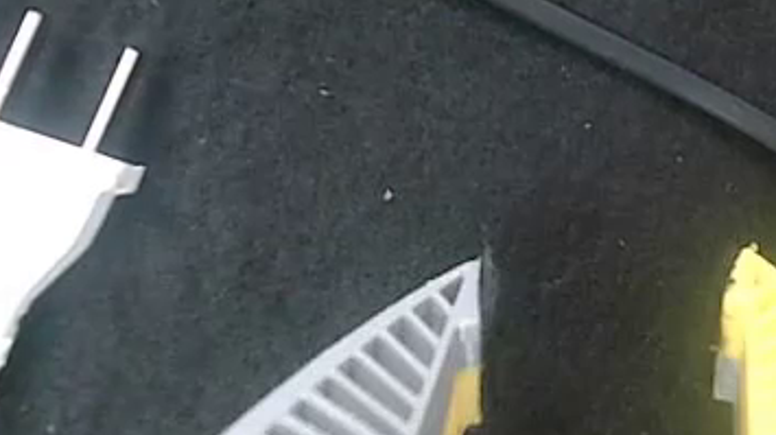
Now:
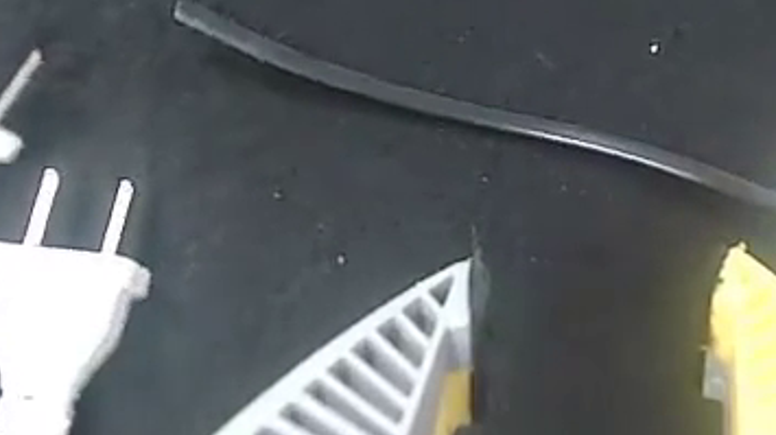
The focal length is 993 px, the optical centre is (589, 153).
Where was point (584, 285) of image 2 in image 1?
[674, 292]
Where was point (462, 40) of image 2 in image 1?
out of view
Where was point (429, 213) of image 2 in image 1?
[507, 158]
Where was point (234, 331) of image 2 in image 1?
[237, 261]
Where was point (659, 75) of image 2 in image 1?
out of view
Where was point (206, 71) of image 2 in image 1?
out of view
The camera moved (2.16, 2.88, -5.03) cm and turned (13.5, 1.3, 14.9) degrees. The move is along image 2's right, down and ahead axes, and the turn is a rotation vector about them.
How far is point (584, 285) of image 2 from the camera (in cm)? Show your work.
Same point in image 1: (674, 292)
Lens distortion: small
Corrected for the turn = (674, 292) rotated by (-13.5, -1.3, -14.9) degrees = (722, 514)
Shift in y = 514 - 285 = 229 px
Pixels from centre = 514 - 153 = 361 px
Depth = (focal length * move down - pixels from centre * move ahead) / shift = (993 * 2.88 - 361 * (-5.03)) / 229 = (2859.84 - (-1815.83)) / 229 = 4675.67 / 229 = 20.4 cm
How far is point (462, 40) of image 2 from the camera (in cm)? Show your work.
Same point in image 1: out of view, so can't triangulate
Depth ≈ 22.2 cm
